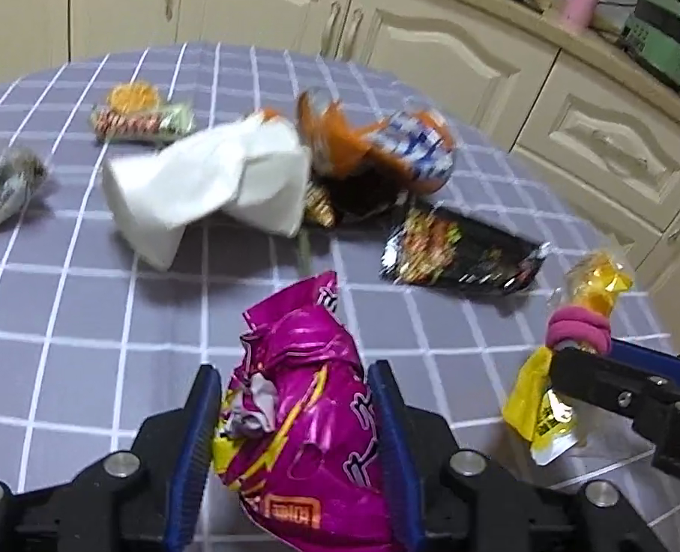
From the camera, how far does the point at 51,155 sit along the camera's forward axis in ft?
0.766

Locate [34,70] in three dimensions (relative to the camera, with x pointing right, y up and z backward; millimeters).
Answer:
(-833, 574, -980)

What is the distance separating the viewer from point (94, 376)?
15.8 cm

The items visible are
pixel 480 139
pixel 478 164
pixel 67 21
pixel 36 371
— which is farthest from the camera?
pixel 67 21

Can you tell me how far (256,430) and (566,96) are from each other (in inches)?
34.84

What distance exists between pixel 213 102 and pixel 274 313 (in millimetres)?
246

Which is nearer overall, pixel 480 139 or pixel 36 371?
pixel 36 371

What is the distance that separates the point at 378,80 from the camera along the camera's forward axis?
42.0cm

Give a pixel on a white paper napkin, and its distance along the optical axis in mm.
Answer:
[213, 187], 177 mm

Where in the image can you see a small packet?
[138,116]

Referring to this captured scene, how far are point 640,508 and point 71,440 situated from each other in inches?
10.32

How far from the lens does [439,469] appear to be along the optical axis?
7.9cm

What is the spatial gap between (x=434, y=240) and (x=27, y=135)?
26.4 cm

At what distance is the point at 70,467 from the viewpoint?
0.132 m

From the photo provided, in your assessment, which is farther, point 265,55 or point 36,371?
point 265,55

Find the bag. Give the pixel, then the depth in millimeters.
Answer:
(595,284), 182 millimeters

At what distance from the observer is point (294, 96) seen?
35.1 centimetres

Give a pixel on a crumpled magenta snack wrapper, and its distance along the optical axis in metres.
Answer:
[310, 434], 0.092 metres

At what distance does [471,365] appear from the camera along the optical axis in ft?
0.707

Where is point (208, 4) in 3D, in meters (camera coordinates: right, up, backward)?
(-0.282, 0.607, -0.874)

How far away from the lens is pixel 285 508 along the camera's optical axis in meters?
0.086

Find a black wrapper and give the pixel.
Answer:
(460, 262)
